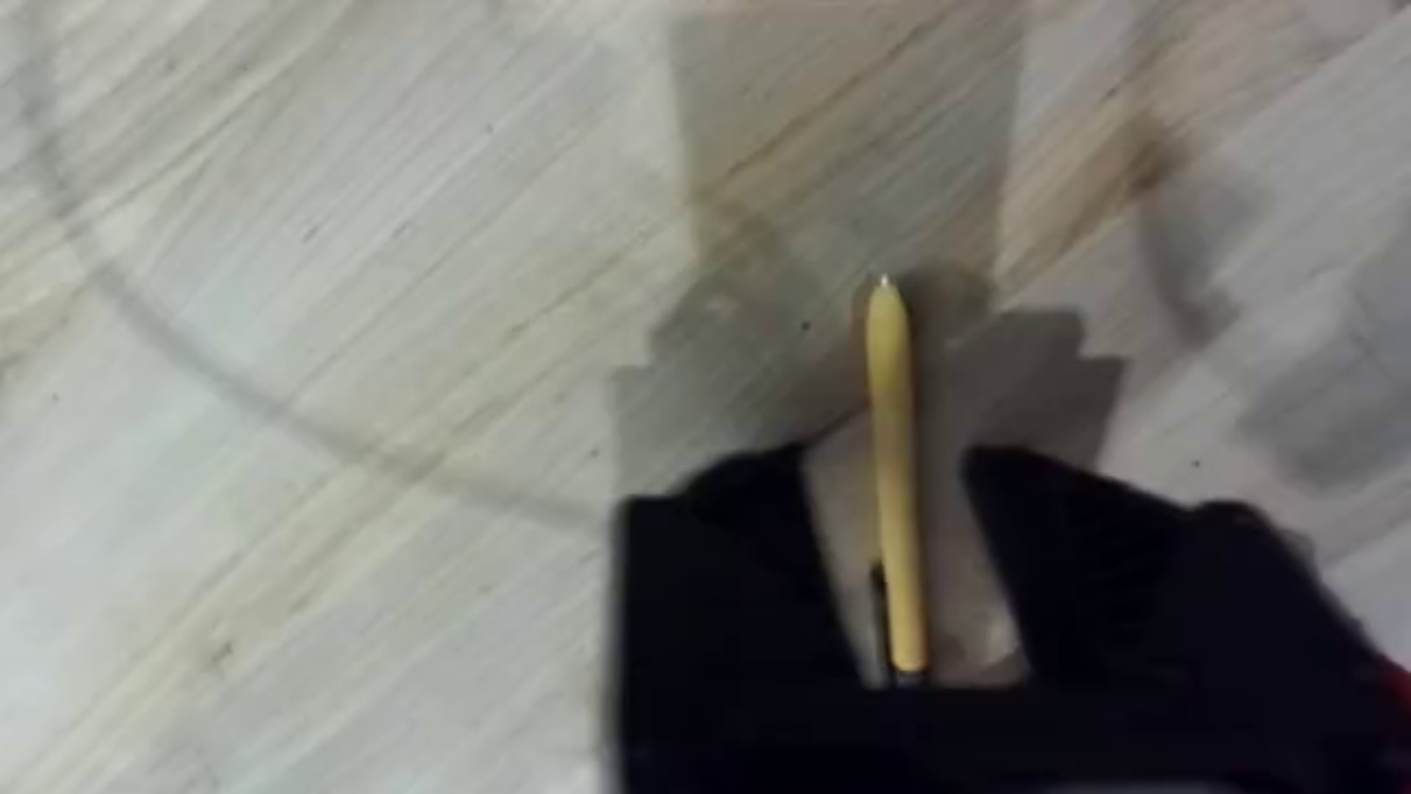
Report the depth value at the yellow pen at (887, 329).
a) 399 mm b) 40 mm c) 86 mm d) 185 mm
d
